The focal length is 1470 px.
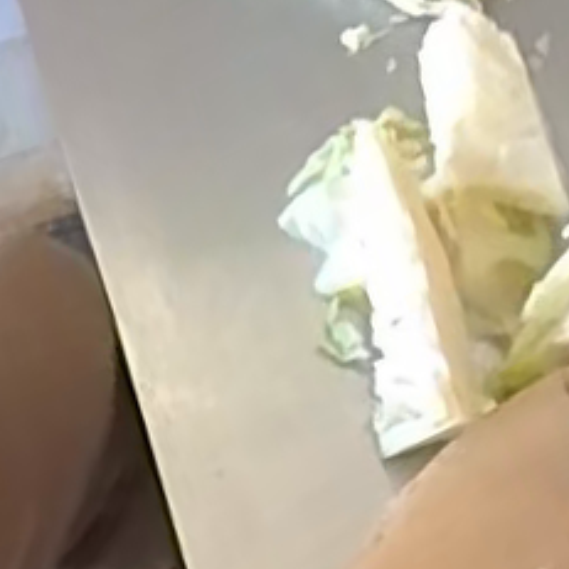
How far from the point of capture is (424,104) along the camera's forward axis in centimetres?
59.3

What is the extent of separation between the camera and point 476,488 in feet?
1.619

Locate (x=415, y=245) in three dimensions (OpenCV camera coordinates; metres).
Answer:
(0.046, -0.014, 0.518)

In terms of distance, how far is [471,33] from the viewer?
1.897 ft

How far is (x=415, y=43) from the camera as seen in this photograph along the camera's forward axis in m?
0.613

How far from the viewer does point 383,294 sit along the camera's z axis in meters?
0.528

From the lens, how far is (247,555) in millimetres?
512

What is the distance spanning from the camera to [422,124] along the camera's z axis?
1.904ft

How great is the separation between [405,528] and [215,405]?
0.307 ft

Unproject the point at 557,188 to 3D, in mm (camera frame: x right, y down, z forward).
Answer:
(100, -35, 546)

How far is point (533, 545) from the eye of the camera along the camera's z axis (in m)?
0.488

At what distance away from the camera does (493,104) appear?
0.546 m

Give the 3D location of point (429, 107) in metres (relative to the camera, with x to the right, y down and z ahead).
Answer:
(0.056, -0.069, 0.578)
